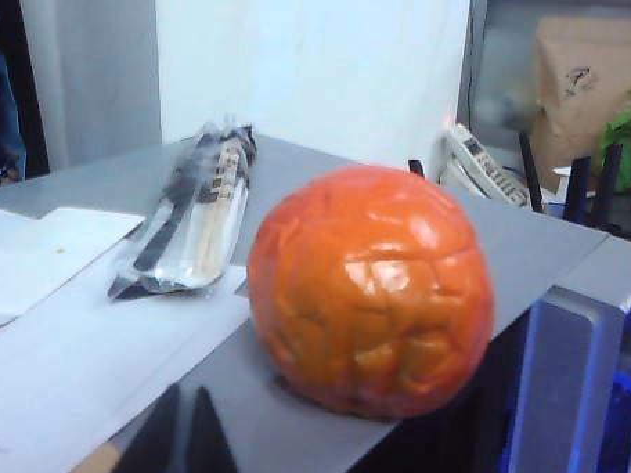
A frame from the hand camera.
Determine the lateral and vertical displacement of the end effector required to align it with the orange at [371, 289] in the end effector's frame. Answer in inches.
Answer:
right: 1.6 inches, down: 1.4 inches
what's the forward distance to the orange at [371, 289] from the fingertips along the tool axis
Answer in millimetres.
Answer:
64 millimetres
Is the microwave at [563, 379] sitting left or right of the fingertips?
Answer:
right
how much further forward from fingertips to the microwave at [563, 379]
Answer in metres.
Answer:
0.130 metres
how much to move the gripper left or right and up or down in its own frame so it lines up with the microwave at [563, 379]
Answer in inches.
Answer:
right: 5.8 inches, down: 5.7 inches
